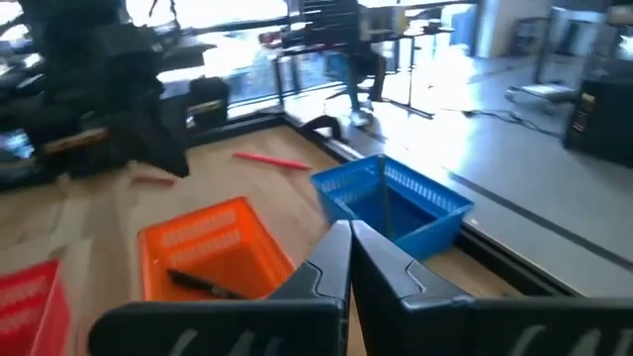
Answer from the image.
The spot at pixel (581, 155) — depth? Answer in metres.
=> About 2.196 m
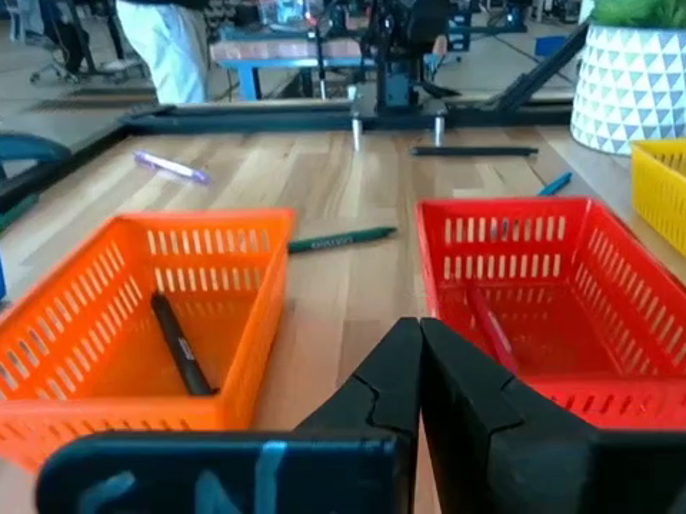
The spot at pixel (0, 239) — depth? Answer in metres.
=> About 0.405 m
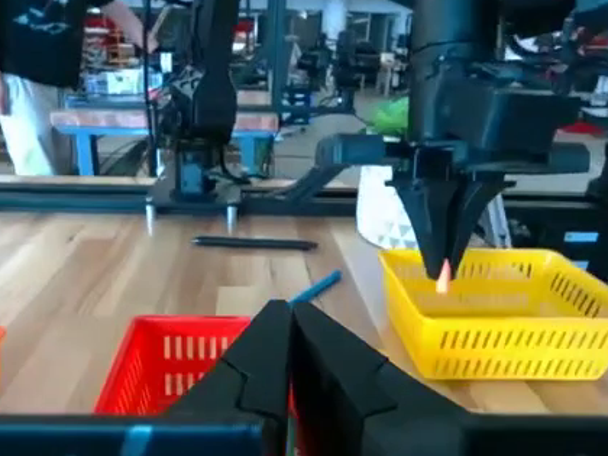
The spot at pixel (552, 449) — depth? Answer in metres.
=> About 0.037 m
